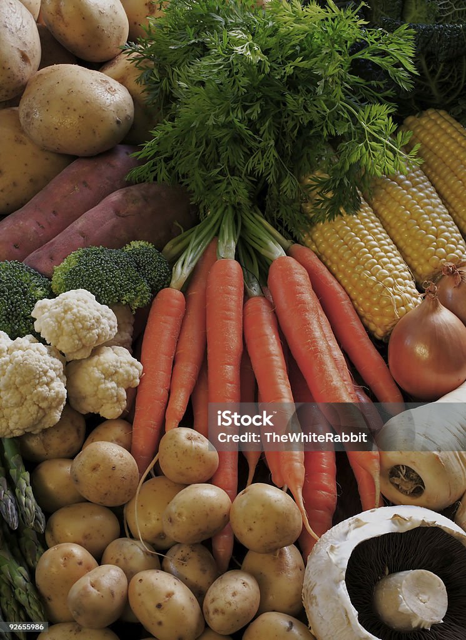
(1) Estimate the distance between the camera and the broccoli floret located at (103, 277). Use mm. Digits only.
Solution: 580
(2) The cauliflower floret located at (74, 322) or the sweet potato located at (121, 223), farther from camera?
Solution: sweet potato
(3) Find the distance between the carrot located at (224, 373) and the camera. Use mm. Digits only.
Solution: 572
(4) Which is nearer to us in this shot, the spot at (328, 100) or the spot at (451, 9)?
Solution: spot at (328, 100)
